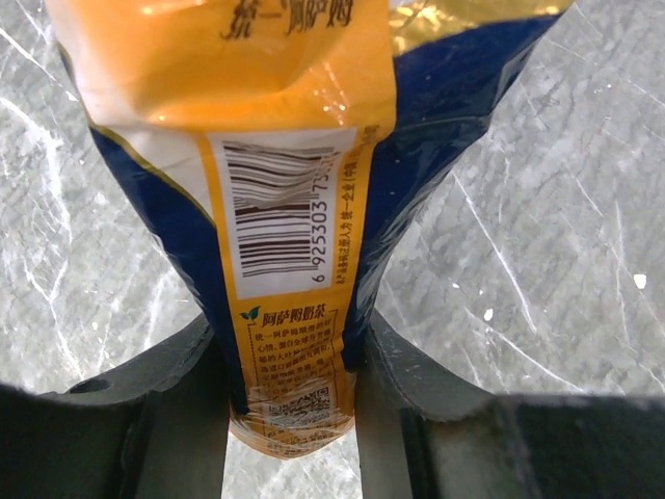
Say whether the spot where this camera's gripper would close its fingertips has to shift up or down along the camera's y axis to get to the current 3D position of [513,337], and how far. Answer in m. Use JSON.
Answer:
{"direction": "down", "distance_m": 0.040}

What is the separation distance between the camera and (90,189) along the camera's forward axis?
308 millimetres

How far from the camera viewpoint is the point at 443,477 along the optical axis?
54 mm

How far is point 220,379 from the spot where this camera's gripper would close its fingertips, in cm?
4.6

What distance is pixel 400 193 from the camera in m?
0.069

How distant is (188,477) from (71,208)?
28.1 centimetres

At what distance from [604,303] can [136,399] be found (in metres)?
0.321

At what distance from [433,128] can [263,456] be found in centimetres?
27.6

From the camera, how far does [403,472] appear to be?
2.42 inches

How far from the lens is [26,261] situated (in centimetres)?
29.9

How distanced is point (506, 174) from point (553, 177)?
0.033 m

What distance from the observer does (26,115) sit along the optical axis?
31.5 cm

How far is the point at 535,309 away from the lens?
0.997 ft

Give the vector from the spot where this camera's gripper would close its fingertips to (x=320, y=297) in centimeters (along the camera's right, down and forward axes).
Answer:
(0.9, -1.0, -6.6)

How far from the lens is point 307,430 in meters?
0.125

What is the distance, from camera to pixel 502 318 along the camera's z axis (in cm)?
30.2

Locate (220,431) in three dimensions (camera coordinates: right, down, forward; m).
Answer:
(-0.028, 0.045, 0.110)

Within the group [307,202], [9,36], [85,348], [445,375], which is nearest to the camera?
[307,202]

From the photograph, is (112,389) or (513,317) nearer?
(112,389)

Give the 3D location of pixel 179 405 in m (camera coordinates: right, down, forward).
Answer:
(-0.027, 0.027, 0.076)

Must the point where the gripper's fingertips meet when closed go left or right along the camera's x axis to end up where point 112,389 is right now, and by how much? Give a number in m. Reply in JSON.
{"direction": "left", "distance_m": 0.024}

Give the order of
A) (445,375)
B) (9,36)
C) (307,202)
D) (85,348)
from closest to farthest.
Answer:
(307,202), (445,375), (85,348), (9,36)

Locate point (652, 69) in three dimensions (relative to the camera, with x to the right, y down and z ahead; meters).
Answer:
(0.233, -0.131, 0.332)

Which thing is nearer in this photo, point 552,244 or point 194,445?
point 194,445

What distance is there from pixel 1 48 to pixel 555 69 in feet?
1.341

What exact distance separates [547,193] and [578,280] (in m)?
0.062

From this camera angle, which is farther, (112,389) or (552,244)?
(552,244)
